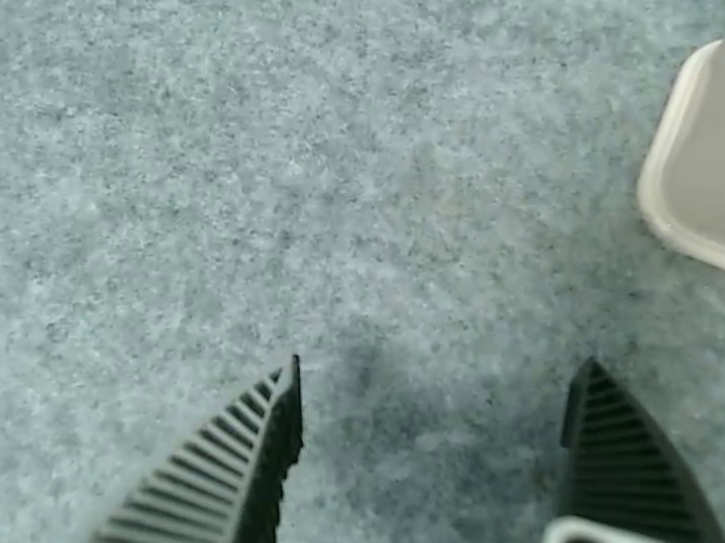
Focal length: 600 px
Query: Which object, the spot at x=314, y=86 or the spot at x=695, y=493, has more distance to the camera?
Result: spot at x=314, y=86
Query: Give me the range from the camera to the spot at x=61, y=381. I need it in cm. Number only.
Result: 13.2
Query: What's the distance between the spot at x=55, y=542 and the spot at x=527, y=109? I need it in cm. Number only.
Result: 14.4
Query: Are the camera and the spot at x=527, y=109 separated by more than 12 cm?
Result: Yes.
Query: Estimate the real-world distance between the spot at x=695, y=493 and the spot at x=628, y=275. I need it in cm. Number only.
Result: 7.2
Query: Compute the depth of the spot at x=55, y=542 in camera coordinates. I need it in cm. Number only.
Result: 12.3
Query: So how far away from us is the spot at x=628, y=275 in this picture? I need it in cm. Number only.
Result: 14.3
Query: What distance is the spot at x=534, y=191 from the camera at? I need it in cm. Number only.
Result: 14.7
